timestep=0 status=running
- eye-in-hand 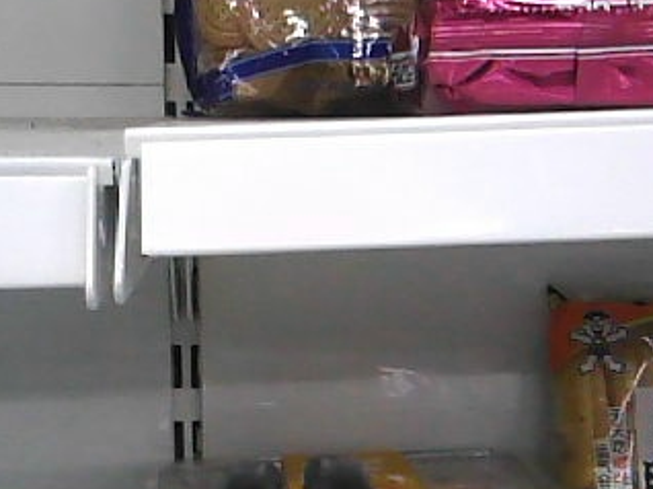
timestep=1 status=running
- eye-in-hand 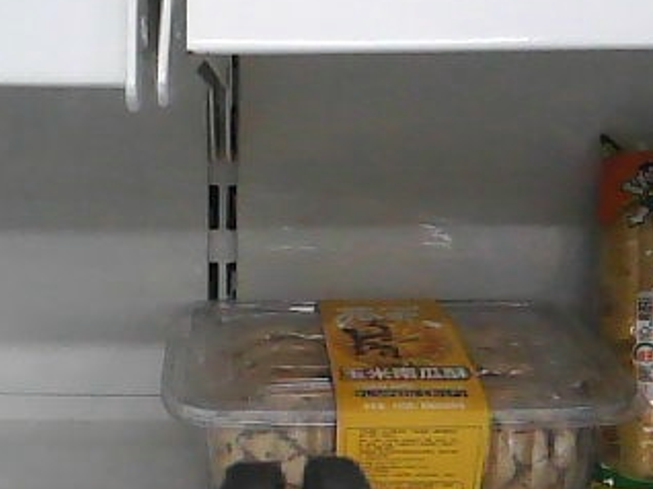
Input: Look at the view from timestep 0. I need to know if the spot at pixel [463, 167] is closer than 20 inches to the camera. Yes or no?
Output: Yes
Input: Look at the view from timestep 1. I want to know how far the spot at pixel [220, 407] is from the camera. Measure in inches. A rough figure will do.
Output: ~19 inches
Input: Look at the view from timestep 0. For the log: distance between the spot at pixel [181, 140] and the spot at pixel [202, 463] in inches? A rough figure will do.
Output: ~16 inches
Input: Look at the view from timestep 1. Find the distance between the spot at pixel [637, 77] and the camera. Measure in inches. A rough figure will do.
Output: ~24 inches
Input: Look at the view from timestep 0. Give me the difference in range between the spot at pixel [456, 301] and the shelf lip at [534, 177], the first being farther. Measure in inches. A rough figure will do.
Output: ~15 inches
